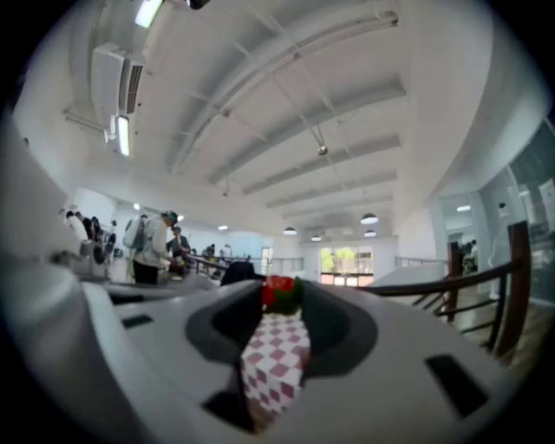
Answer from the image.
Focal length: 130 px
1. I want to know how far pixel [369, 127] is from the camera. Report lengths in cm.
217.8 cm from the camera.
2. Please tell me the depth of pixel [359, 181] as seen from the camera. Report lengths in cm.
The camera is 407.9 cm from pixel [359, 181].
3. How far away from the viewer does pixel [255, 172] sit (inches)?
Pixel [255, 172] sits about 164.9 in away.
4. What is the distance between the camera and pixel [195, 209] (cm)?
Somewhere near 430.4 cm.
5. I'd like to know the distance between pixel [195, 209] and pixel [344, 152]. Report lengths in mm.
roughly 5200 mm
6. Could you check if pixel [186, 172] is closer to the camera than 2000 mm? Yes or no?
No
